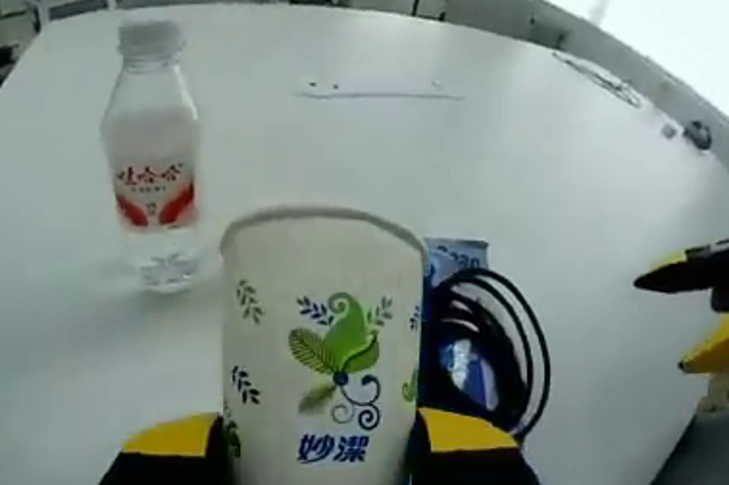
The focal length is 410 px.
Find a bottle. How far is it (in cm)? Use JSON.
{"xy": [150, 127], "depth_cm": 17.9}
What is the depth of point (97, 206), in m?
0.308
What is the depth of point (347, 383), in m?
0.091
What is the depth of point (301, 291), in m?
0.099
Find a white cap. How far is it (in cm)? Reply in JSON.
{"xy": [143, 39], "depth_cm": 15.6}
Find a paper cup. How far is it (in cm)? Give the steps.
Location: (322, 280)
Edge pixels: (224, 359), (418, 359)
Size in the image = 418 − 224 = 194 px
True size ≈ 5.2 cm
Depth = focal length × true size / size in the image = 410 × 5.2 / 194 = 11.0 cm
